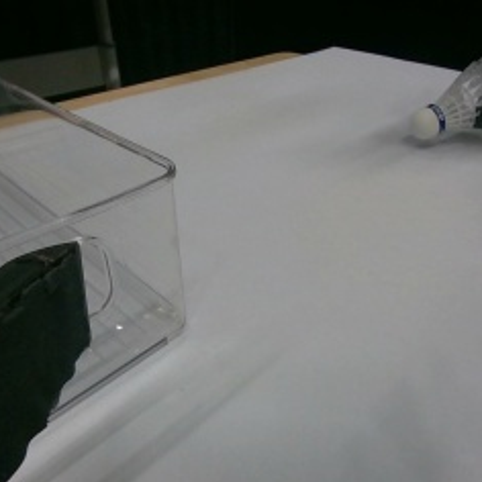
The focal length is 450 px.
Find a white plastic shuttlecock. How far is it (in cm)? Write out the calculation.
Position in the image: (448, 117)
Opposite edges: (450, 87), (474, 115)
Apparent span = sqrt((474 - 450)^2 + (115 - 87)^2) = 37 px
Actual span: about 3.0 cm
Distance = focal length * actual span / apparent span = 450 * 3.0 / 37 = 36.5 cm
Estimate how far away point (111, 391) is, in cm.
17.4
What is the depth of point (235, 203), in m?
0.29
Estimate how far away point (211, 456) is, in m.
0.15
